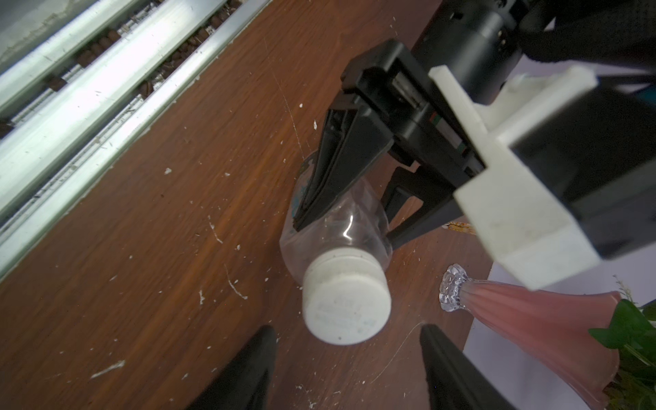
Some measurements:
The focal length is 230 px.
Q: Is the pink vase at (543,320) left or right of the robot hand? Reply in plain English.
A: To center on the pink vase at (543,320), the arm must translate right.
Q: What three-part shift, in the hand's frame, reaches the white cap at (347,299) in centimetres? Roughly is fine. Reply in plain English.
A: Along the gripper's own axes, the white cap at (347,299) is offset from the fingertips by 0 centimetres right, 1 centimetre up and 1 centimetre forward.
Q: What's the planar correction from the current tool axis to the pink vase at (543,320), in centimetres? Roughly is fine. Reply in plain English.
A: To center the pink vase at (543,320) on the tool axis, the gripper moves 29 centimetres right and 20 centimetres down.
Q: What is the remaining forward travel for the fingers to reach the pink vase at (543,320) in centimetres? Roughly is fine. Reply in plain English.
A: Ignoring sideways offset, the pink vase at (543,320) is ahead of the fingertips along the gripper's pointing direction by 17 centimetres.
